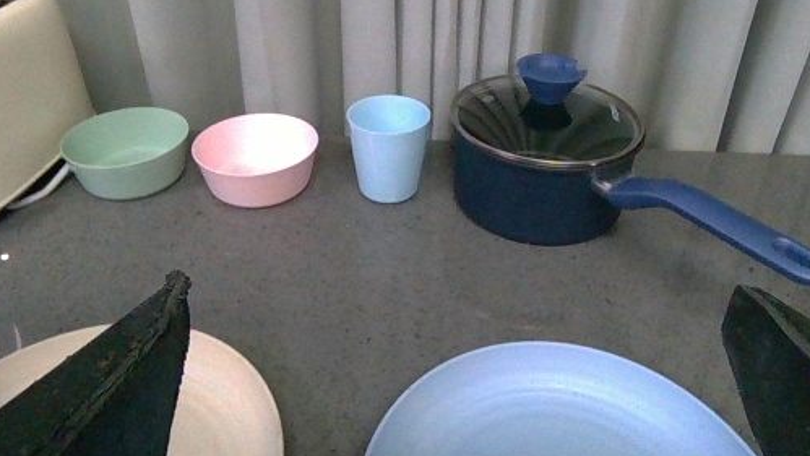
The estimated depth of the long handle from the camera is 41.5 cm.
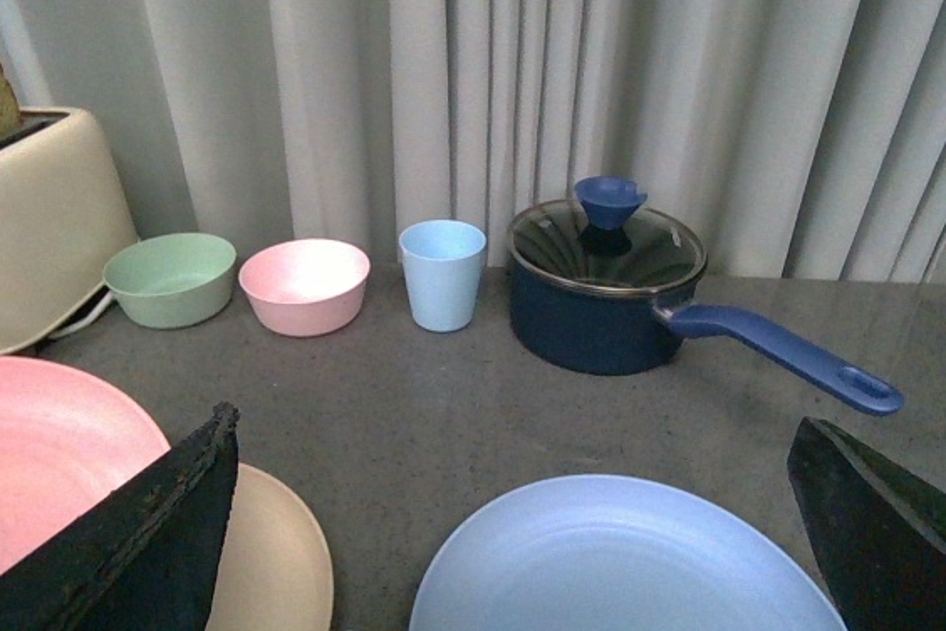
The estimated depth of the long handle from the camera is 41.5 cm.
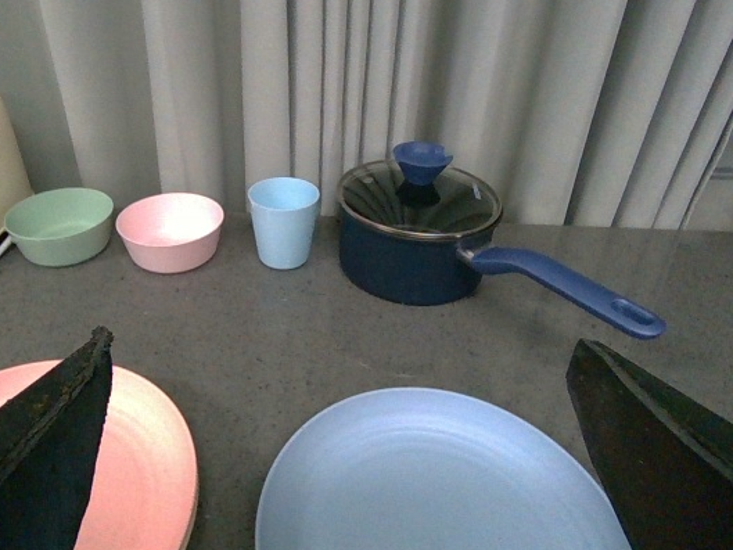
The estimated depth of the pink plate at pixel (143, 502) from the camera is 35.6 cm.
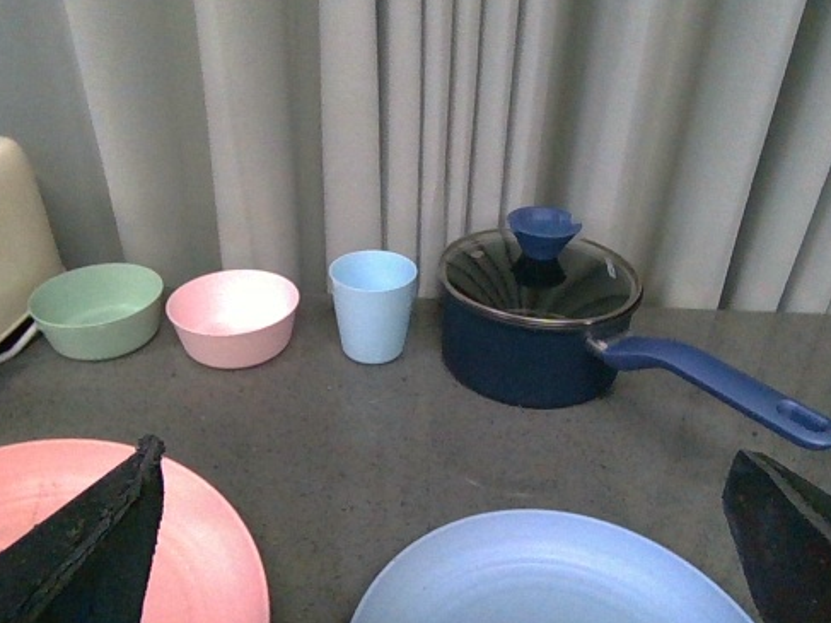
The estimated depth of the long handle from the camera is 41.6 cm.
